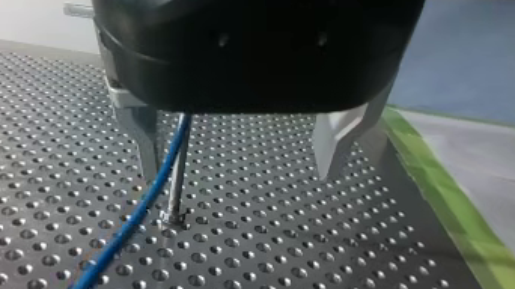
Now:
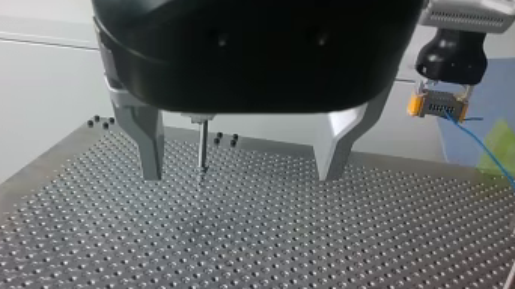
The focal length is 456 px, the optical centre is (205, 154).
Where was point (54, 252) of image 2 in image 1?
out of view
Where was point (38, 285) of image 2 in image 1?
out of view
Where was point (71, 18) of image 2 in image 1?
out of view
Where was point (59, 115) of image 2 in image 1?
out of view
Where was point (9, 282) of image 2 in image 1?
out of view
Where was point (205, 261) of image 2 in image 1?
out of view
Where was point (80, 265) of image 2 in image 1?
out of view
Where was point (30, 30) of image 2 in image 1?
out of view
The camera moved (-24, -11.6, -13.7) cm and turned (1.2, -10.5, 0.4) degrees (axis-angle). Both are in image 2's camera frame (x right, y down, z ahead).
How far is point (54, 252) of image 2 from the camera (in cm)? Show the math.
In image 1: out of view, so can't triangulate
Depth by eye ≈ 50.2 cm
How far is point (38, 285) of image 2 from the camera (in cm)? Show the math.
In image 1: out of view, so can't triangulate
Depth by eye ≈ 45.2 cm
